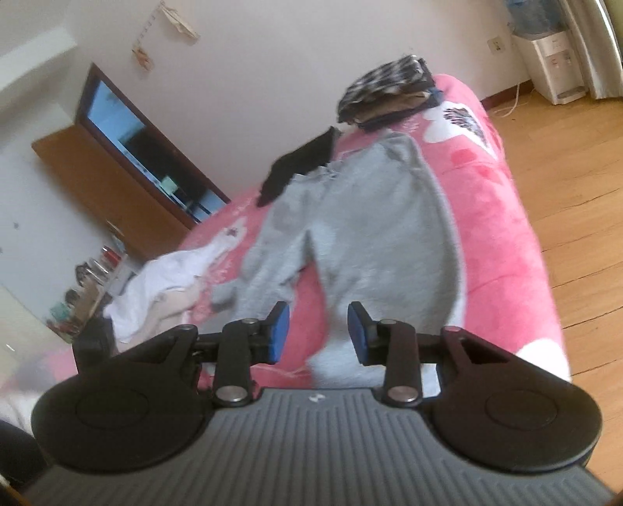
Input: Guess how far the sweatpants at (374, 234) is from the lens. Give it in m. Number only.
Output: 0.437
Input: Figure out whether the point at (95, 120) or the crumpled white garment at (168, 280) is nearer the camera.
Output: crumpled white garment at (168, 280)
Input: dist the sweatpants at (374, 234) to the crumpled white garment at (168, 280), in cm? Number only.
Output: 62.6
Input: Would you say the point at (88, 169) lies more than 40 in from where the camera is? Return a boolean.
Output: True
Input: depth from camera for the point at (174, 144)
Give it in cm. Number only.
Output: 202.3
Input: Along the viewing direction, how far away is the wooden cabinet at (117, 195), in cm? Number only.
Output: 216.9
